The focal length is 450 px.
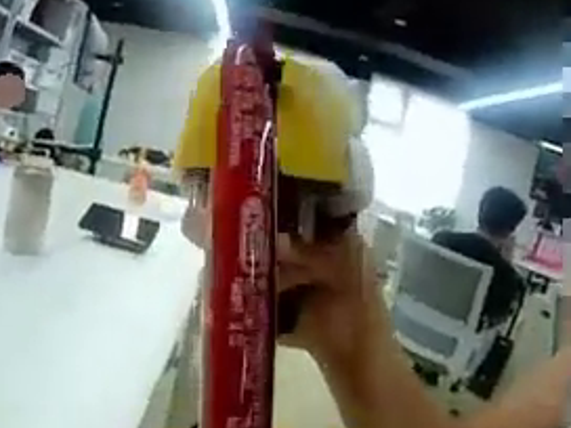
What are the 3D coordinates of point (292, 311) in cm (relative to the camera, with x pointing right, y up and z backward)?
(0.5, -5.6, -25.3)

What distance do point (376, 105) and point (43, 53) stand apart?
12.987 ft

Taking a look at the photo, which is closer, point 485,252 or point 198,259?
point 198,259

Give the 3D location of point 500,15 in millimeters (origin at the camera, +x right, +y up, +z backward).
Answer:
(1726, 1572, -2973)

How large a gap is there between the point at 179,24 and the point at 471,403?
16.606 feet

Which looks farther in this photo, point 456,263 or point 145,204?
point 456,263

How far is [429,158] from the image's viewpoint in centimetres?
535.2

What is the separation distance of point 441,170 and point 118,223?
5.058m

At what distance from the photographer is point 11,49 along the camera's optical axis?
3.421 meters

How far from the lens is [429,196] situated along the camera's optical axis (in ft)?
17.619

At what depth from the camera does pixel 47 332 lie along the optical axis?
436mm

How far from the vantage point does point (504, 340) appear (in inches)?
94.37

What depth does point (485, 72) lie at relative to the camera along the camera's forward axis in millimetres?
4325

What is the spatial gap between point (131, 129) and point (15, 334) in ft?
16.679

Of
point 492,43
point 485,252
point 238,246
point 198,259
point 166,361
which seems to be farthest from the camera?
point 492,43

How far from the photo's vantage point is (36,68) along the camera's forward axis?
3846 millimetres

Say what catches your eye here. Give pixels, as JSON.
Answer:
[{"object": "red coffee pouch", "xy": [238, 340]}]

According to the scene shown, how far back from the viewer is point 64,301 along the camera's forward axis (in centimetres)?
53.3
